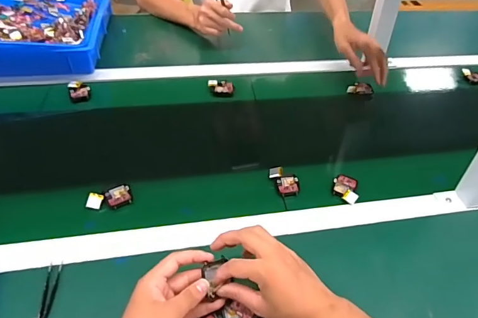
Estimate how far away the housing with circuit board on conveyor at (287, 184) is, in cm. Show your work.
Endpoints: (275, 185), (299, 185)
Actual size ≈ 3.9 cm
Size in pixels = 299 - 275 = 24 px
Focal length ≈ 380 px
Depth = focal length × actual size / size in pixels = 380 × 3.9 / 24 = 61.8 cm
